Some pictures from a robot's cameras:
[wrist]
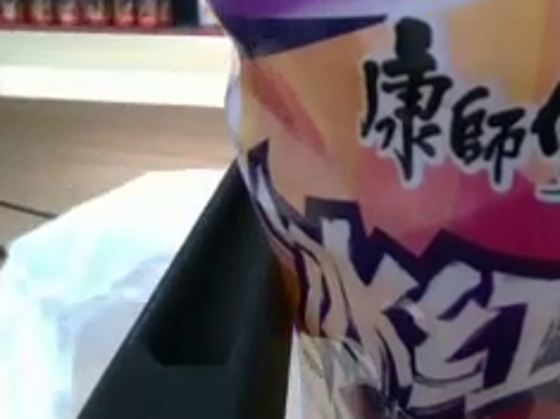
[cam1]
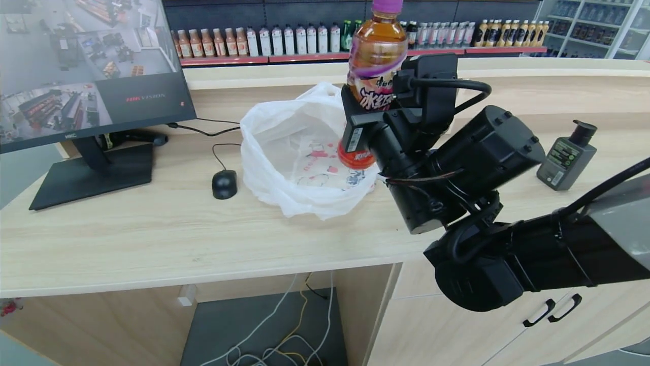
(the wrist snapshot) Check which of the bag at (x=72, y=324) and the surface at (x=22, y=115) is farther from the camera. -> The surface at (x=22, y=115) is more distant.
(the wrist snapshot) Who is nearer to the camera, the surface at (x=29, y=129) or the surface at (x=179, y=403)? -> Should be the surface at (x=179, y=403).
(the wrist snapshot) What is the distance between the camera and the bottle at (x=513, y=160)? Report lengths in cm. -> The bottle at (x=513, y=160) sits about 6.4 cm away.
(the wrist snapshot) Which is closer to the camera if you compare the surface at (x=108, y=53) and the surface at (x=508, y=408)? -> It's the surface at (x=508, y=408).
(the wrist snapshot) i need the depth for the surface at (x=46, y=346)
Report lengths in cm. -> Estimated at 32.7 cm.
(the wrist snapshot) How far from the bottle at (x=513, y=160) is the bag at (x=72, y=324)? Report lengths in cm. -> Around 30.3 cm, point to point.
